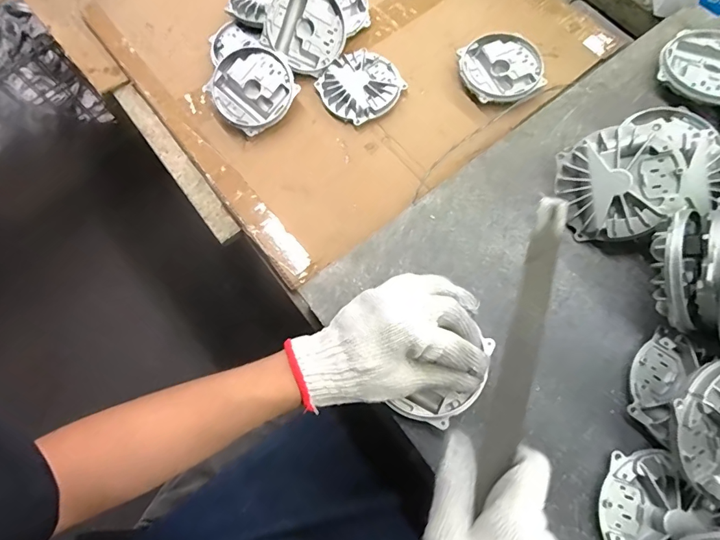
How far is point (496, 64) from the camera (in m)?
0.576
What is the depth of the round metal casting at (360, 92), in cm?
58.8
